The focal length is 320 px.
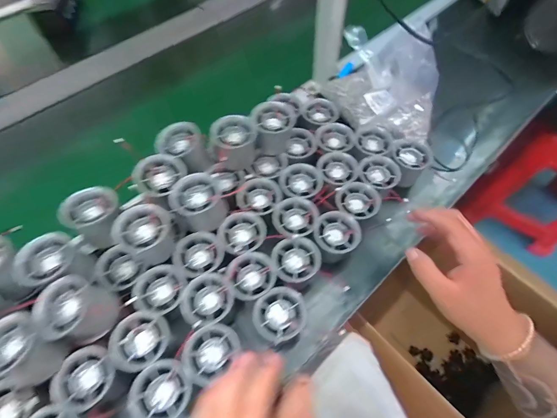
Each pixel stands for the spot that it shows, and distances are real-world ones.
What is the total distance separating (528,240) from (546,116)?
1.823ft

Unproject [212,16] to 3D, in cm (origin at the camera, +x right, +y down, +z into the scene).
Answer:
(-15.3, -44.6, 75.3)

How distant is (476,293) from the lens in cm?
31.2

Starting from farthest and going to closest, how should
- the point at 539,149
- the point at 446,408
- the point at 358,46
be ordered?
the point at 539,149 → the point at 446,408 → the point at 358,46

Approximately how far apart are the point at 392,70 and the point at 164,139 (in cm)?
36.4

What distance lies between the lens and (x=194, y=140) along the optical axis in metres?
0.42

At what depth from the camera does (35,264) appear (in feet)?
1.13

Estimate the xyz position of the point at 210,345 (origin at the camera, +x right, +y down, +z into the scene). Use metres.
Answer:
(-0.074, 0.148, 0.351)

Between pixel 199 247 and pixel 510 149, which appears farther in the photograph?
pixel 510 149

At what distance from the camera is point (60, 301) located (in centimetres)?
32.9

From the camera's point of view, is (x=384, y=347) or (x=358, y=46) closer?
(x=358, y=46)

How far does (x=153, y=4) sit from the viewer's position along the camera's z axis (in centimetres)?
92.8

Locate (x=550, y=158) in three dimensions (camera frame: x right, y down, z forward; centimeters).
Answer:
(88.6, -16.4, 105.9)

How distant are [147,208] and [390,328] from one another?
38.77 inches

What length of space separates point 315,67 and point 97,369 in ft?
1.82

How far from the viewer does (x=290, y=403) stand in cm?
24.0

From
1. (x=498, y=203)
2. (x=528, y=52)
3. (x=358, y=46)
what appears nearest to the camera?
(x=358, y=46)

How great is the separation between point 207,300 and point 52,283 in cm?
15.5

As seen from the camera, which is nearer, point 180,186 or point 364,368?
point 180,186

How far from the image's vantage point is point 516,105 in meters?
0.72

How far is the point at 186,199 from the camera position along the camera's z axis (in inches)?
15.10

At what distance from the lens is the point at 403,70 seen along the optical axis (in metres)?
0.51

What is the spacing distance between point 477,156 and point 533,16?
0.40 meters
